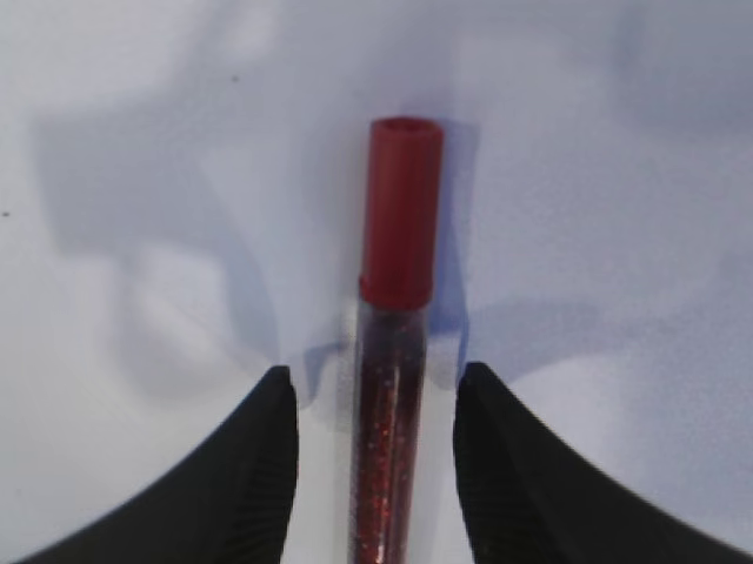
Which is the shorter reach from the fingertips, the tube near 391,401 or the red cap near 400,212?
the tube
